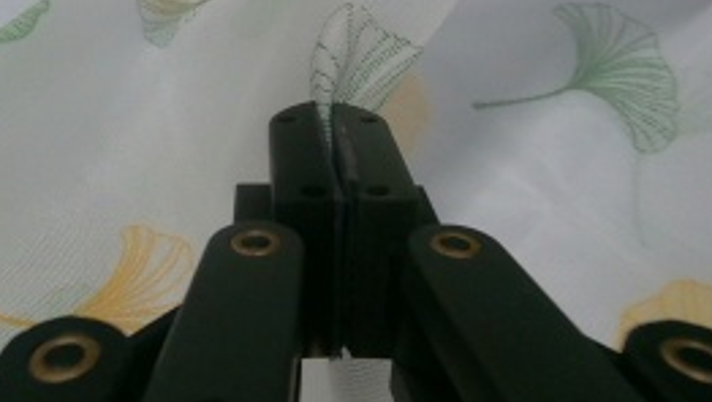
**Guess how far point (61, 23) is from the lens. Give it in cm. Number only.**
19.8

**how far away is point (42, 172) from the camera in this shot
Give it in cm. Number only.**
17.6

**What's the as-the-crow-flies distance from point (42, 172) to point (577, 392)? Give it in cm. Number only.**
16.9

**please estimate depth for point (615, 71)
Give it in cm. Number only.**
18.4

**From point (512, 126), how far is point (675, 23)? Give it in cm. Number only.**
6.5

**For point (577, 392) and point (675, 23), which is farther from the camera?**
point (675, 23)

